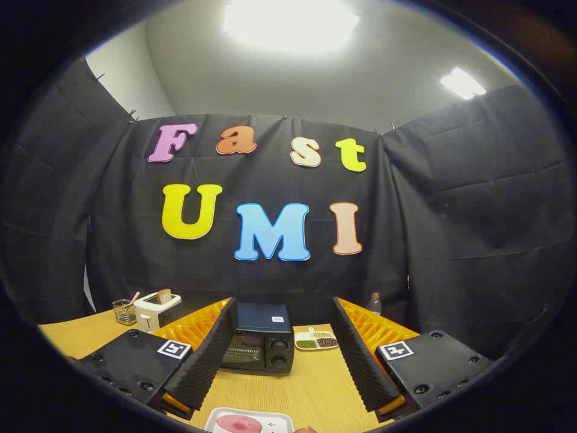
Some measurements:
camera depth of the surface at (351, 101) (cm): 215
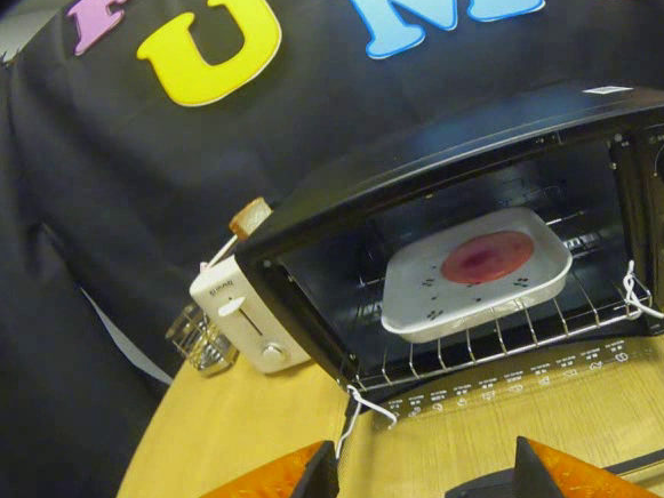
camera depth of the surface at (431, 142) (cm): 28
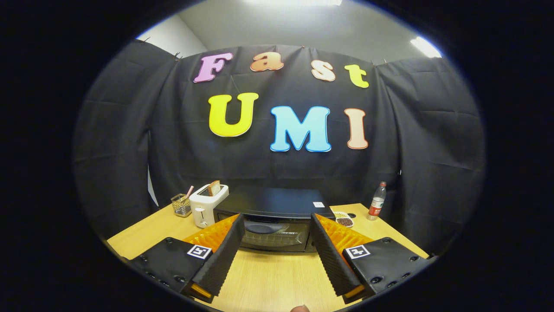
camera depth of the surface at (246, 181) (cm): 88
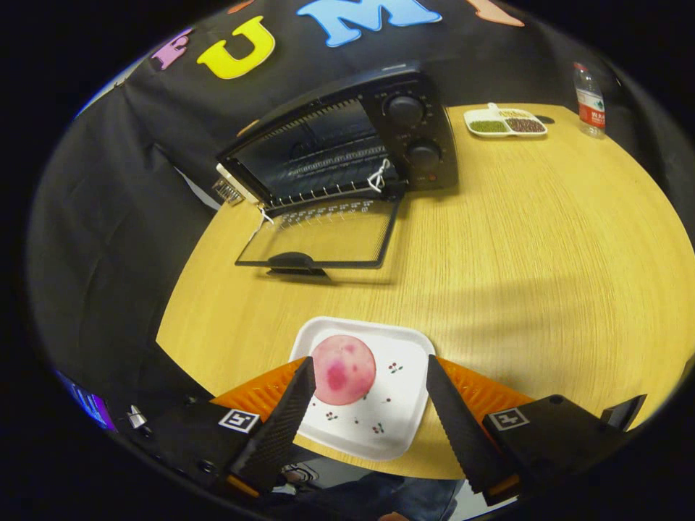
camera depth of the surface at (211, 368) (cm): 33
